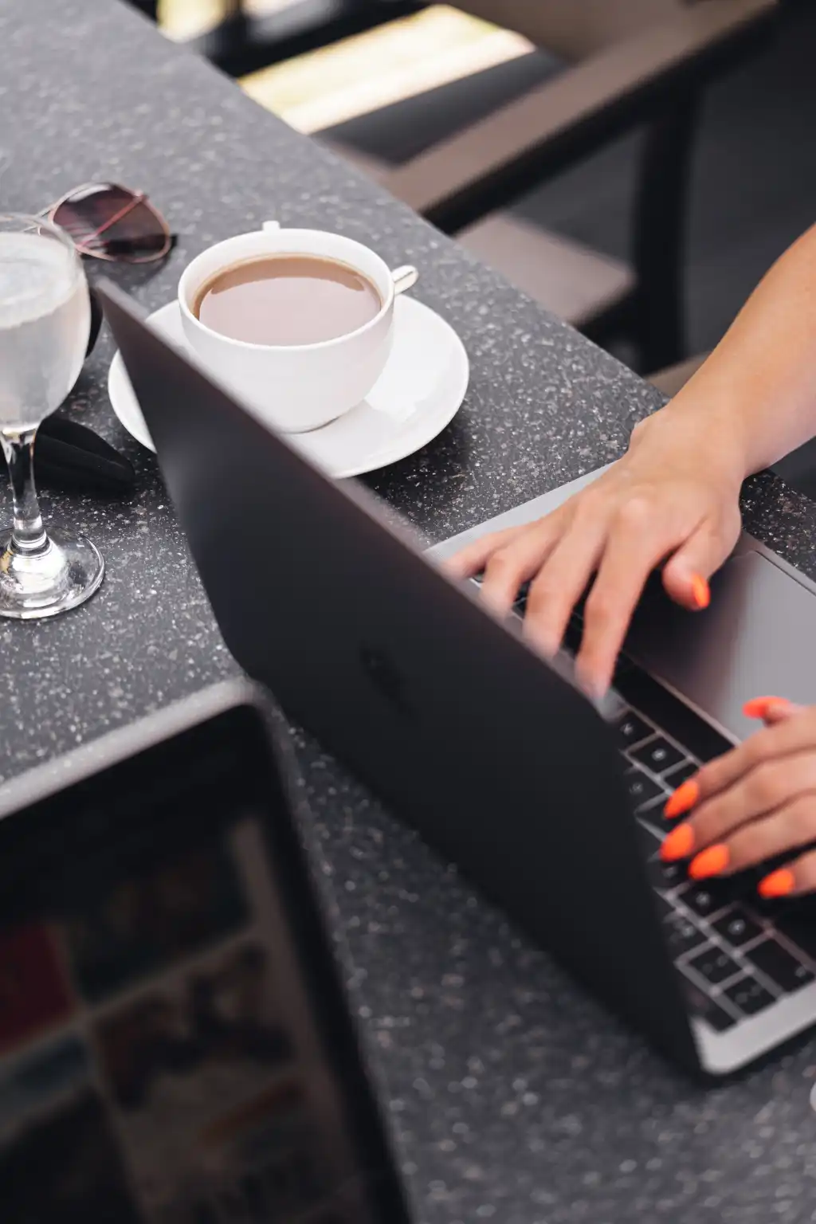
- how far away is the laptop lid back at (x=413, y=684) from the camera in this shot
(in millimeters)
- Depth: 707 mm.
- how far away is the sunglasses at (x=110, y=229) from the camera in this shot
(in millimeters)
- Depth: 1027 mm.
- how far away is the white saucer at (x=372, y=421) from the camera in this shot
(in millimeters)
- Depth: 926 mm.
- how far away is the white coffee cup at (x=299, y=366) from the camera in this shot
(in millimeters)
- Depth: 869 mm.
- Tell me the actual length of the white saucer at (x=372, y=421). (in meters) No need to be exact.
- Approximately 0.15 m.
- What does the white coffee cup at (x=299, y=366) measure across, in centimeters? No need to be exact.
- Close to 9 cm.
